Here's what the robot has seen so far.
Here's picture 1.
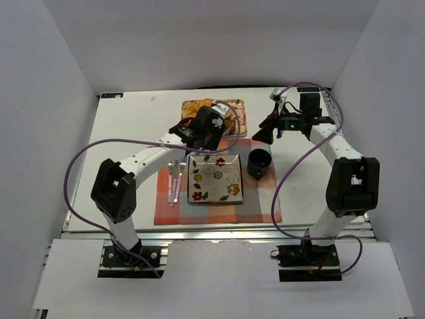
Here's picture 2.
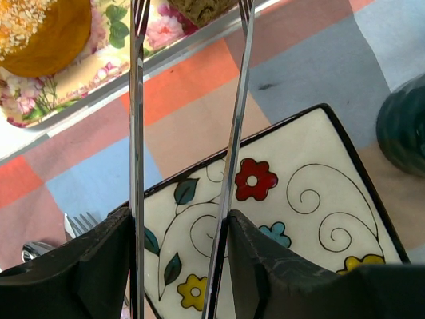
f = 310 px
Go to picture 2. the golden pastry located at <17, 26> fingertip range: 17 cm
